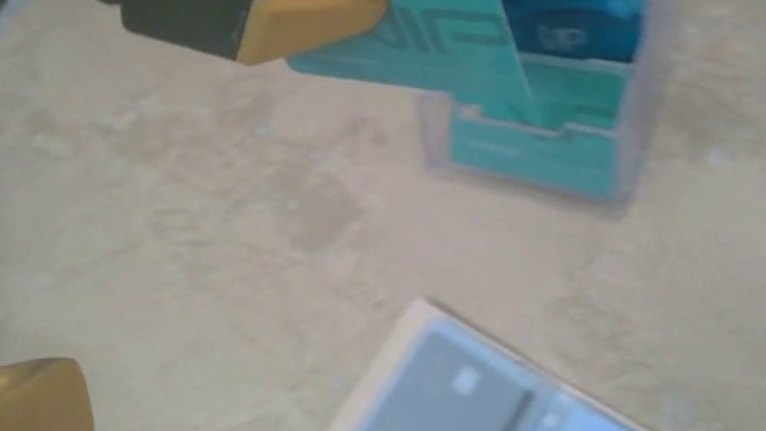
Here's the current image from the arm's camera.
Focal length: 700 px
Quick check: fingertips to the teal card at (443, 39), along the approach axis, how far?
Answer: 11.4 cm
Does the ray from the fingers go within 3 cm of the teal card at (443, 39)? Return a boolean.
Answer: true
